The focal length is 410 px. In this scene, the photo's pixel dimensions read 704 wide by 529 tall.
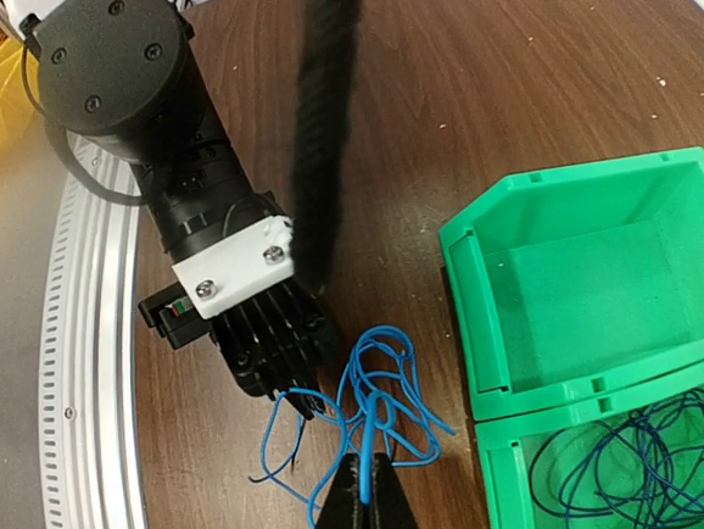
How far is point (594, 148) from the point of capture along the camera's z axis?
287mm

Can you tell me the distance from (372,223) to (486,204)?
0.332 ft

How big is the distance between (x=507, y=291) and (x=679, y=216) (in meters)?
0.14

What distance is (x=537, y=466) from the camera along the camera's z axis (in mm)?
214

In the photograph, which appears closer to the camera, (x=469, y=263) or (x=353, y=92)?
(x=469, y=263)

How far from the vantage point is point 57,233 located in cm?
37.6

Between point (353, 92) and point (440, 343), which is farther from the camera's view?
point (353, 92)

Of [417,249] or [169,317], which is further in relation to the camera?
[417,249]

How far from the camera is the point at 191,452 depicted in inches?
10.41

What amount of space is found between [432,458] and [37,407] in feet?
1.18

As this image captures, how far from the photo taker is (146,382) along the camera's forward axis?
11.49 inches

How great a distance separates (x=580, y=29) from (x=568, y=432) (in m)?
0.39

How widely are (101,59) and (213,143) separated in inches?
3.37

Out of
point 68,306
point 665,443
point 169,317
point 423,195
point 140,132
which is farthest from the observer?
point 68,306

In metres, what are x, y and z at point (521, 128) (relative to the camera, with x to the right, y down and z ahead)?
(0.139, -0.111, 0.307)

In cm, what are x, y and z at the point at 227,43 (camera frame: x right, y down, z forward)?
(-15.2, -26.6, 43.5)

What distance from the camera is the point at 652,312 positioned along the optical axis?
9.05 inches

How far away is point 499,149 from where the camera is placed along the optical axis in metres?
0.30

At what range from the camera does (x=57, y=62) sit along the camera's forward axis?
0.349 feet

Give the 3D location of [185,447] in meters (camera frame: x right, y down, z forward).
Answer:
(-0.122, 0.135, 0.267)

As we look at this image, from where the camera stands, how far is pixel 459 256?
0.24 meters

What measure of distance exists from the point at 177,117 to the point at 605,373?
21.0 cm

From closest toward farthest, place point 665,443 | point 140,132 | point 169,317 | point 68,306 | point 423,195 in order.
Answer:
point 140,132, point 169,317, point 665,443, point 423,195, point 68,306
